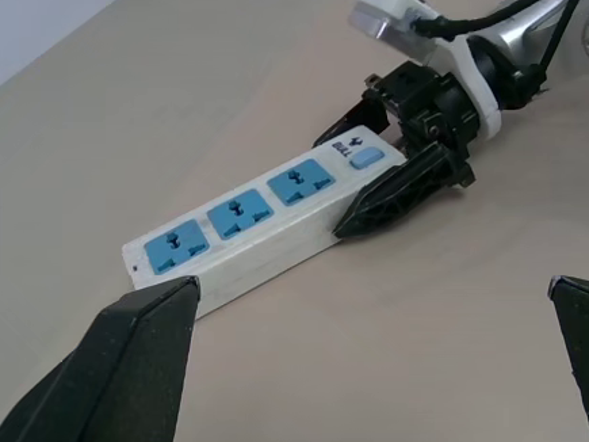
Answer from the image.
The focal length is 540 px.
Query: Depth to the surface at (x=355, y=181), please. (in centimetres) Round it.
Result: 32 centimetres
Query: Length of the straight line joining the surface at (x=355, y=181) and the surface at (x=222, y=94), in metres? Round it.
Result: 0.24 metres
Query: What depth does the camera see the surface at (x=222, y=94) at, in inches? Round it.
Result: 20 inches
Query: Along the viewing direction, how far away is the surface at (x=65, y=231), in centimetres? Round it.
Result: 42 centimetres
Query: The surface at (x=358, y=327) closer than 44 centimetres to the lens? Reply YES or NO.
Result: YES
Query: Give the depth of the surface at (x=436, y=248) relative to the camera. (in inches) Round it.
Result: 12 inches
